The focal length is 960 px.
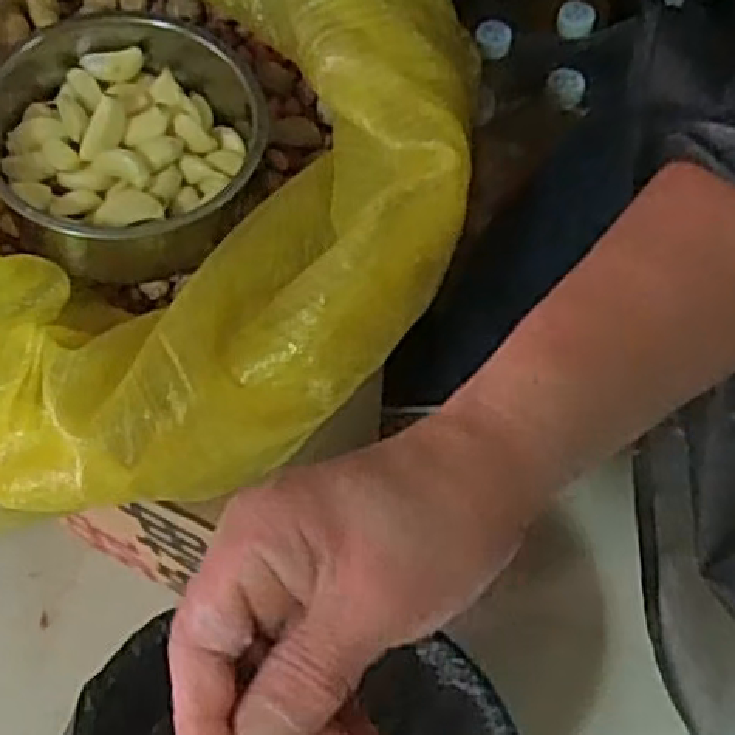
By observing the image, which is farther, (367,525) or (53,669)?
(53,669)

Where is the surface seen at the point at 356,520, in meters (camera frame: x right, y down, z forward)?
(-0.004, 0.045, 0.279)

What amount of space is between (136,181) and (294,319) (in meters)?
0.099

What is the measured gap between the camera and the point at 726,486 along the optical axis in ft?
1.564

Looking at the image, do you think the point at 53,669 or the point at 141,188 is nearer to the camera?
the point at 141,188

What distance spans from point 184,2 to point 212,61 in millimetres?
74

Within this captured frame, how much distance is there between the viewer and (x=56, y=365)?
0.366 m

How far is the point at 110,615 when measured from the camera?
0.795 metres

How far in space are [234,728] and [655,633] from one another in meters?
0.358

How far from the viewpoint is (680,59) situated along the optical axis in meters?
0.412

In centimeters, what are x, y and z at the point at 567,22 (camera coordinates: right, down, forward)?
(15.7, -27.6, 78.9)

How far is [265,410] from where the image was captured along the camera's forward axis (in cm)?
38.9

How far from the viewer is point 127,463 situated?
370 millimetres

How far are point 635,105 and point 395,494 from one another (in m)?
0.238

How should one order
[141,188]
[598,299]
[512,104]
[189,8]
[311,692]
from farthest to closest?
1. [512,104]
2. [189,8]
3. [141,188]
4. [598,299]
5. [311,692]

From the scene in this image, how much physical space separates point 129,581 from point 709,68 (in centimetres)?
60.4

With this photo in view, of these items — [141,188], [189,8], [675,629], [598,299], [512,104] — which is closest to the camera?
[598,299]

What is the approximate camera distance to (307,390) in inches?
15.55

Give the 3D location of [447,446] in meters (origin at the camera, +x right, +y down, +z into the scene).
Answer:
(0.024, 0.024, 0.294)

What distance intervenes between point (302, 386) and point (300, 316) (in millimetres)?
29

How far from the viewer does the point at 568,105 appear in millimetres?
748

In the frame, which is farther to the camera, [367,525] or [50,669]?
[50,669]

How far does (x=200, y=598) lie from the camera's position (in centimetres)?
28.0
